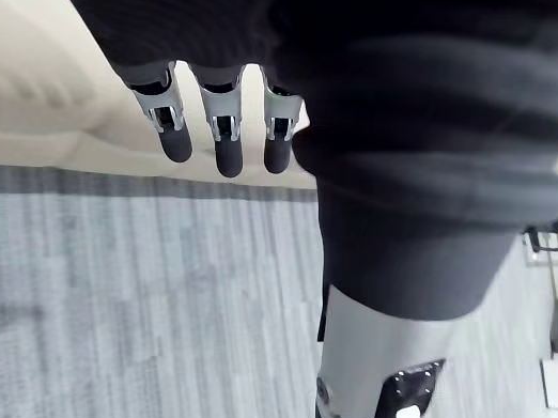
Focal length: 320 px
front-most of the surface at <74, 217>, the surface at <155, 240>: The surface at <74, 217>.
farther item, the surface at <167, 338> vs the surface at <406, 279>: The surface at <167, 338>.
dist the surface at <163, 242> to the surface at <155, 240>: 17 mm.
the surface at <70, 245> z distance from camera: 576 mm.
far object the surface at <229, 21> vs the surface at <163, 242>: The surface at <163, 242>.
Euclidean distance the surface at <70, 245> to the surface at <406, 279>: 643 mm.
